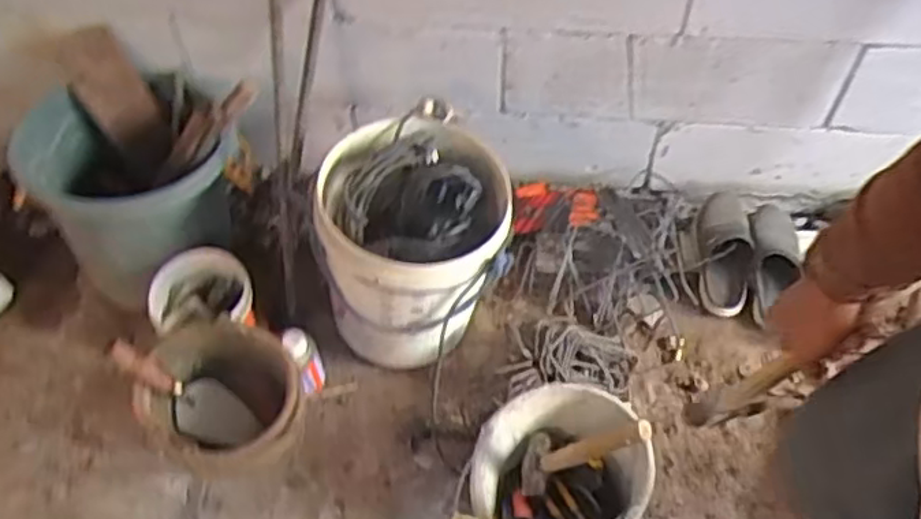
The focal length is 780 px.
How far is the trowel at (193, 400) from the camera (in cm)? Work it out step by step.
Endpoints: (110, 355), (263, 426)
True size ≈ 27.1 cm
Size in the image = √((263 - 110)² + (426 - 355)²) = 169 px
Distance = focal length · true size / size in the image = 780 · 27.1 / 169 = 125.1 cm
